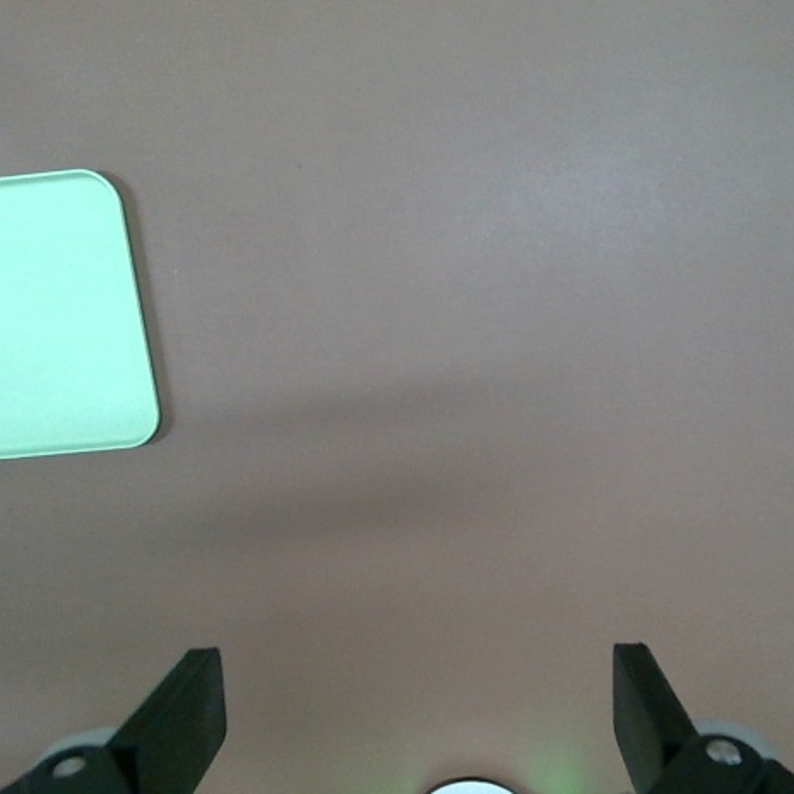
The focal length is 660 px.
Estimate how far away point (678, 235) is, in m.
0.607
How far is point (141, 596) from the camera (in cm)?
70.1
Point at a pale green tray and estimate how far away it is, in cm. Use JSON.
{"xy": [31, 360], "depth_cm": 64.9}
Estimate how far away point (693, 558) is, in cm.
66.9
